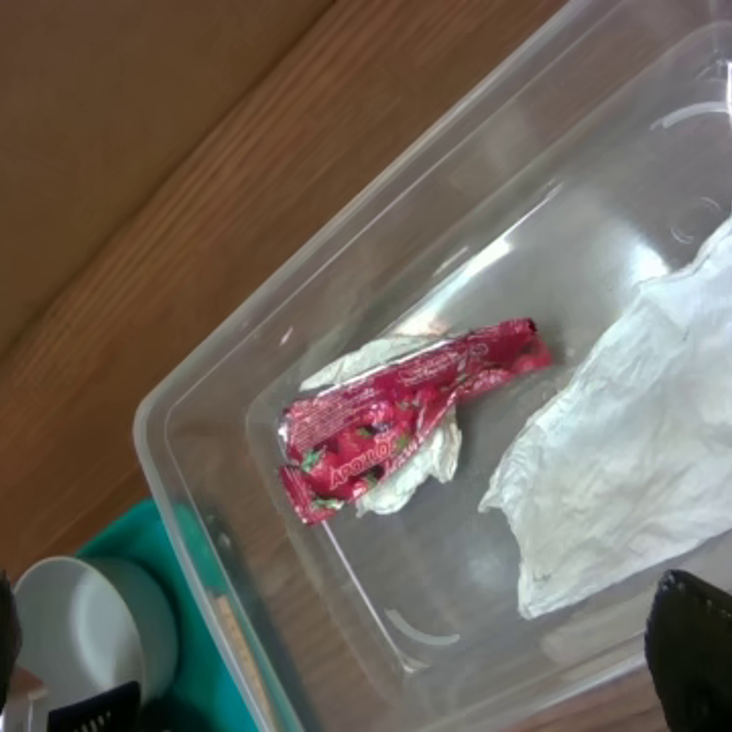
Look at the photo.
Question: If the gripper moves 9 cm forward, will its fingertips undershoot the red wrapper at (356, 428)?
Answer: Yes

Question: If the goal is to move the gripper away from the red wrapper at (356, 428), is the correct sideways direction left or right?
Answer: Left

